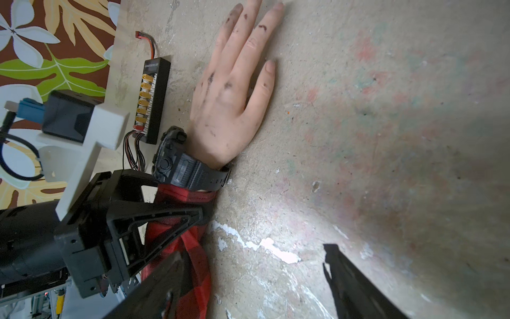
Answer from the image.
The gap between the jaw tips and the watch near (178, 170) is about 4.3 inches.
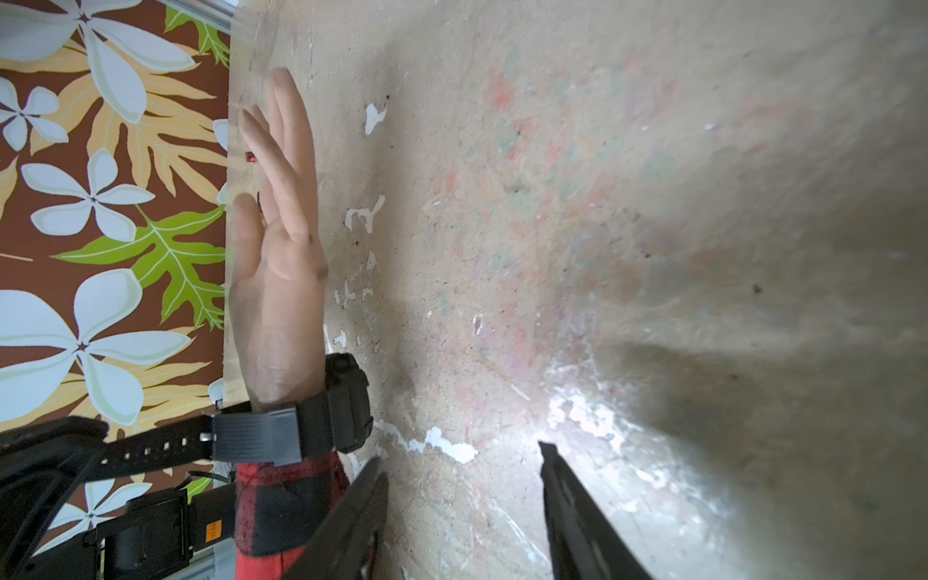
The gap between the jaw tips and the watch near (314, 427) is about 4.4 inches.
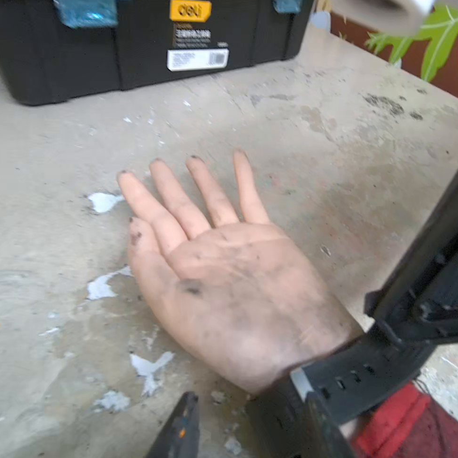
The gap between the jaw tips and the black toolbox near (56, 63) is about 12.9 inches.
